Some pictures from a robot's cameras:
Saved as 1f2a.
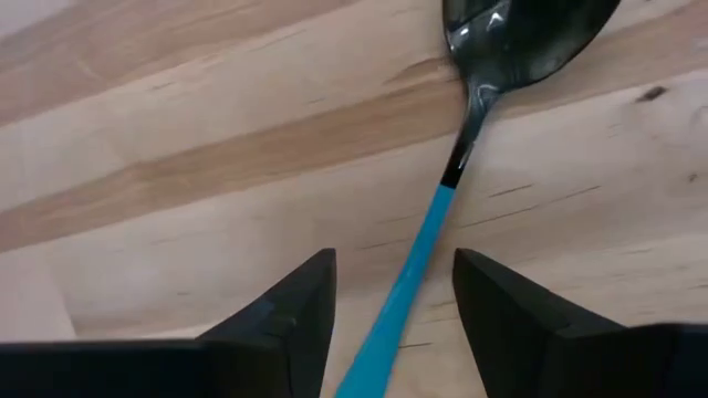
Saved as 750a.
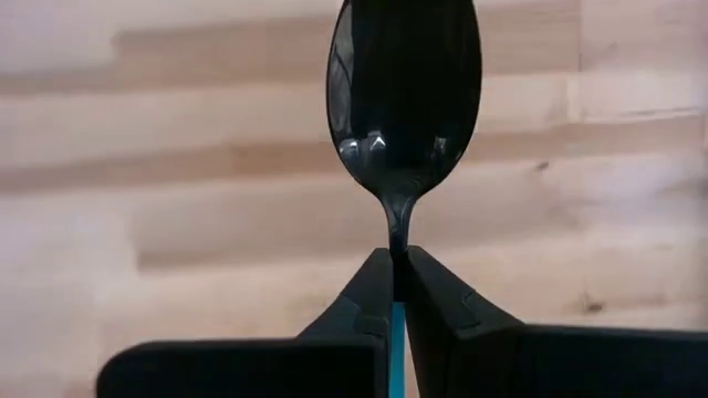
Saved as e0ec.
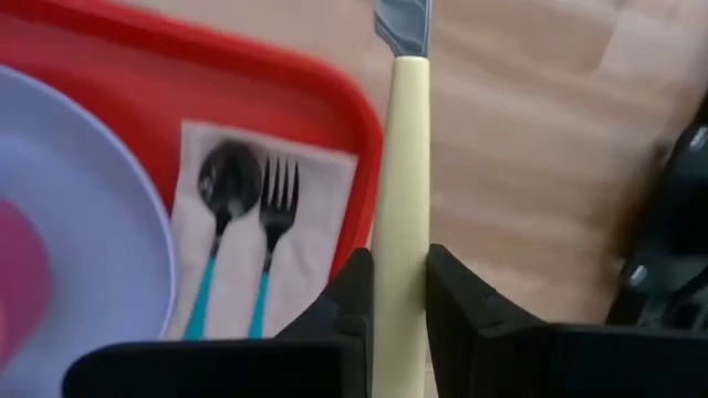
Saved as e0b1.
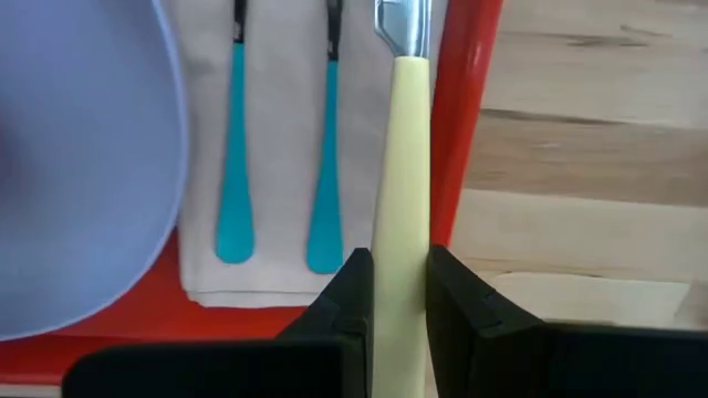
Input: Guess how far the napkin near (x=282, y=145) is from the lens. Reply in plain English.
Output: Roughly 17.8 cm.
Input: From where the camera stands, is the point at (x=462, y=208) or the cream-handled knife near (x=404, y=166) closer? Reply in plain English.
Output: The closer one is the cream-handled knife near (x=404, y=166).
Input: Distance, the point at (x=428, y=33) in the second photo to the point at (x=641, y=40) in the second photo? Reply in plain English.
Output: Estimated: 17.1 cm.
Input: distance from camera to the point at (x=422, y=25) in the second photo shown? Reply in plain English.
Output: Estimated at 8.9 cm.
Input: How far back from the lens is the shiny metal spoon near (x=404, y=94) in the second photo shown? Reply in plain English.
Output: It's about 9.3 cm away.
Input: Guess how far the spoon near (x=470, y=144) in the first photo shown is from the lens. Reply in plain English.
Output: The camera is 10.2 cm from the spoon near (x=470, y=144) in the first photo shown.
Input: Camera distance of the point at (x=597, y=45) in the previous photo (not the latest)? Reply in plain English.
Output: Somewhere near 25.8 cm.
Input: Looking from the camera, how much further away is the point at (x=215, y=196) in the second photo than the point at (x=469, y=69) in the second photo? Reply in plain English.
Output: Roughly 7.9 cm.
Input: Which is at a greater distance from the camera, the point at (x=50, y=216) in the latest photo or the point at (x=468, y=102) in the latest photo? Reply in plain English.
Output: The point at (x=50, y=216) in the latest photo, it's more distant.
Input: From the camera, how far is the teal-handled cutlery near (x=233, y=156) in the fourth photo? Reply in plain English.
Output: I'd say 18.1 cm.
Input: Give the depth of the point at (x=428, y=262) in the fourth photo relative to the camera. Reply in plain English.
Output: About 9.3 cm from the camera.
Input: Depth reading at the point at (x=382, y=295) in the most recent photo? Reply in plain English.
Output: Close to 9.4 cm.
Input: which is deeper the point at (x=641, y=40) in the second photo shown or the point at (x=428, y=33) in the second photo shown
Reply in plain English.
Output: That would be the point at (x=641, y=40) in the second photo shown.
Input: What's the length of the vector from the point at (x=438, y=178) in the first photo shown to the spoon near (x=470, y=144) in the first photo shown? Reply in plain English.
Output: Around 1.3 cm, point to point.
